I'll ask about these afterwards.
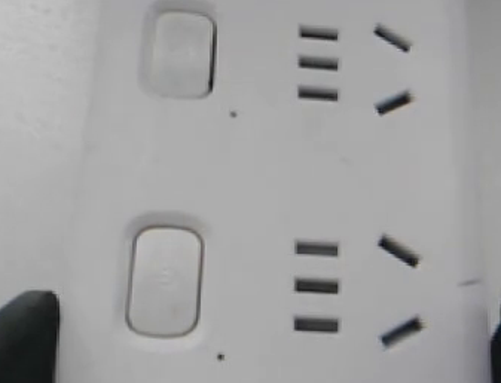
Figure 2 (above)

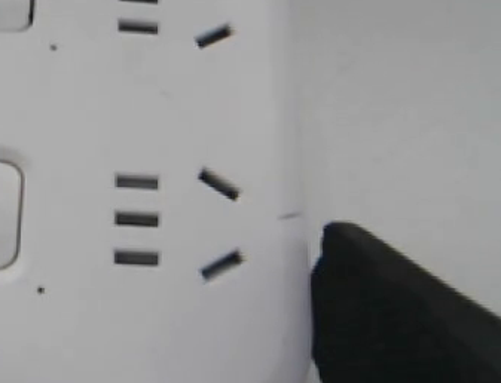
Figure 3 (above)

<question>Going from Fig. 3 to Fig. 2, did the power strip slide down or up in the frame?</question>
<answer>Down</answer>
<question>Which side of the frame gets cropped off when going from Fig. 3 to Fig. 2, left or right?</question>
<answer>Right</answer>
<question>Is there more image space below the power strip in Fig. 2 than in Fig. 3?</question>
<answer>No</answer>
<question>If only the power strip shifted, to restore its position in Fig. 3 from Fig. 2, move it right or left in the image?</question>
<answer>Left</answer>
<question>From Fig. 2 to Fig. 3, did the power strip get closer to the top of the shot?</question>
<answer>Yes</answer>
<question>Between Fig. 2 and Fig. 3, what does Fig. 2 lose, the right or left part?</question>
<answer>Right</answer>
